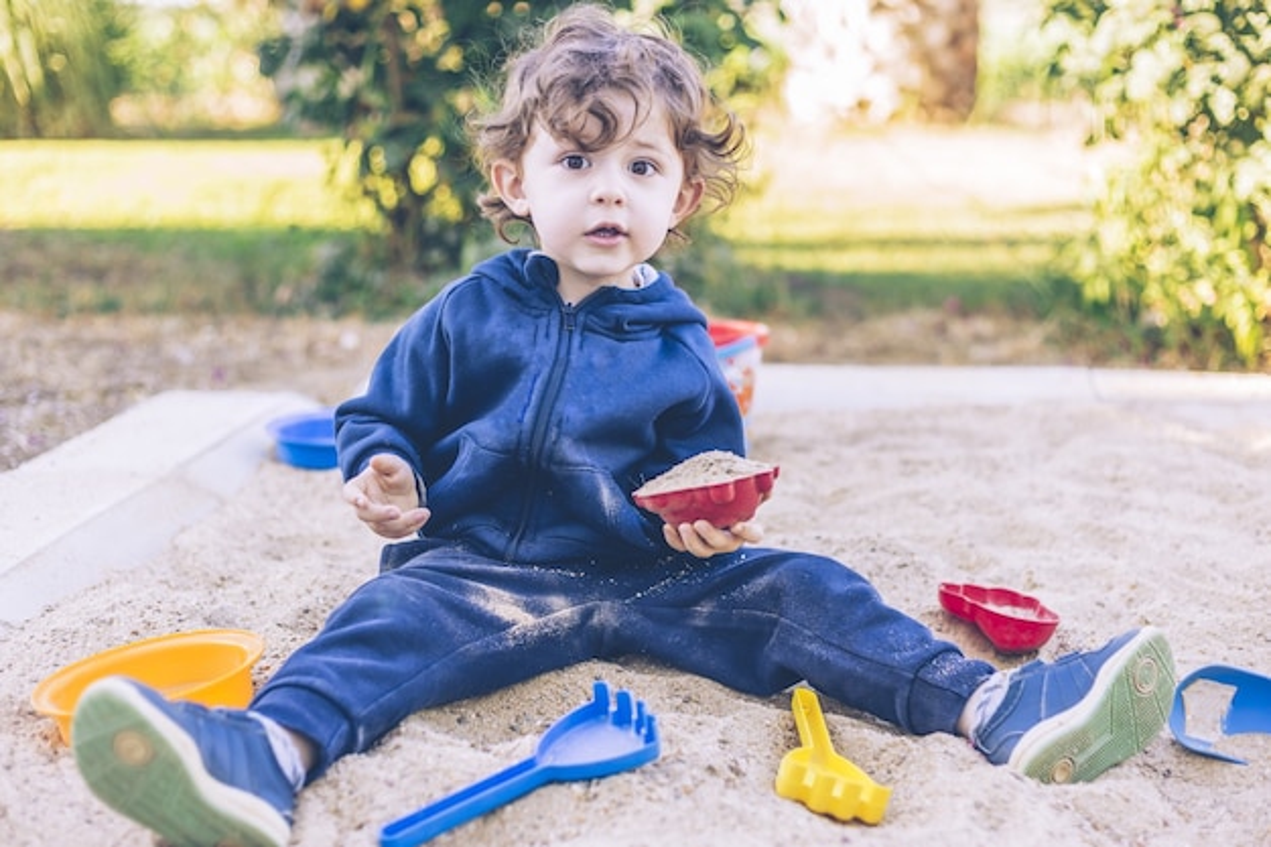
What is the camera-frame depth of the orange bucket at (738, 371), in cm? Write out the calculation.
Opposite edges: (748, 320), (742, 414)
Physical size across the line of sight ≈ 21.1 cm
Size in pixels = √((748 - 742)² + (414 - 320)²) = 94 px
Focal length ≈ 1470 px
Depth = focal length × physical size / size in pixels = 1470 × 21.1 / 94 = 330.0 cm
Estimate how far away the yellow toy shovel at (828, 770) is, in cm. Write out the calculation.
Opposite edges: (791, 696), (885, 816)
Physical size across the line of sight ≈ 18.5 cm
Size in pixels = √((885 - 791)² + (816 - 696)²) = 152 px
Depth = focal length × physical size / size in pixels = 1470 × 18.5 / 152 = 178.9 cm
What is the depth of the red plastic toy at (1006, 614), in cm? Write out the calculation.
Opposite edges: (945, 582), (1036, 651)
Physical size across the line of sight ≈ 18.7 cm
Size in pixels = √((1036 - 945)² + (651 - 582)²) = 114 px
Depth = focal length × physical size / size in pixels = 1470 × 18.7 / 114 = 241.1 cm
